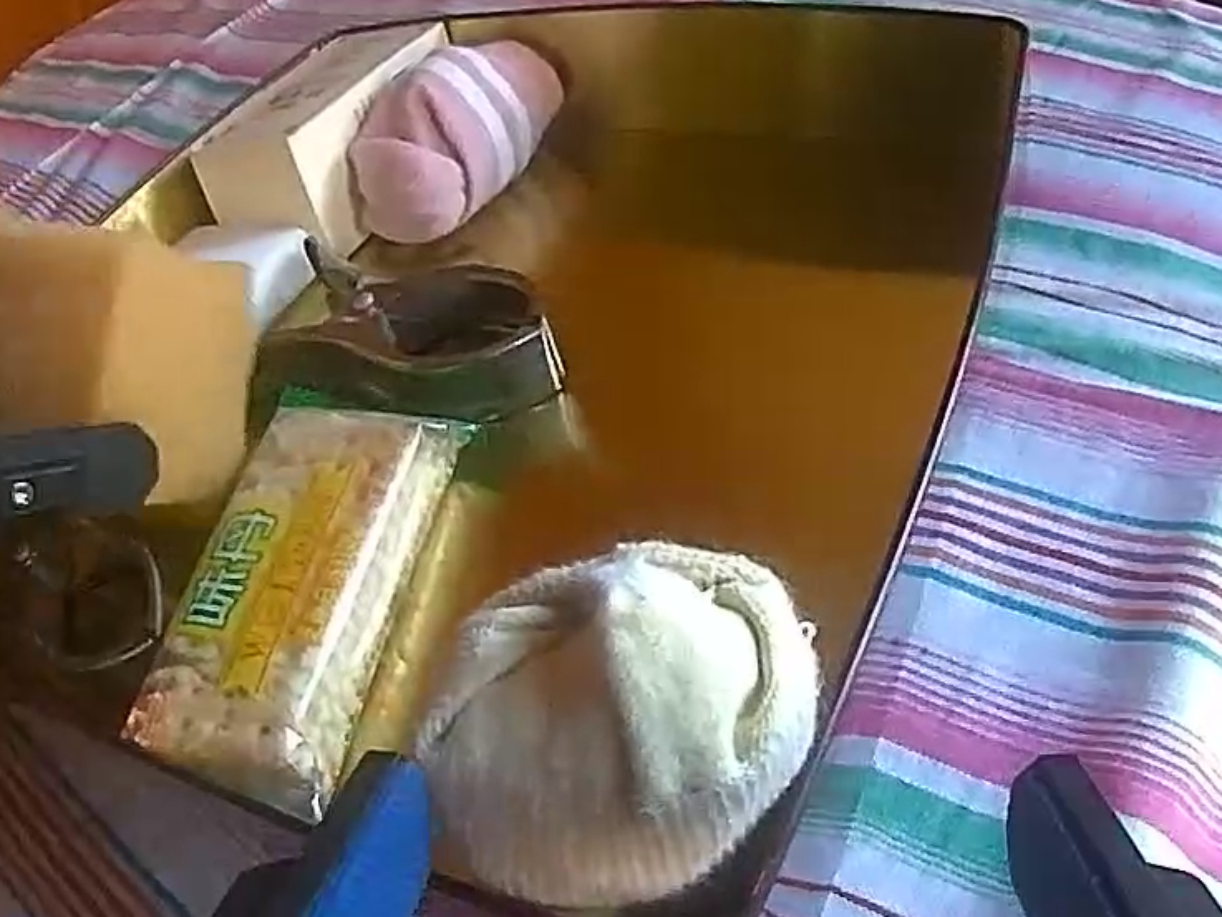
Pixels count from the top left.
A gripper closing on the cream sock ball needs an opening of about 49 millimeters.
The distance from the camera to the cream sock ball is 120 millimeters.
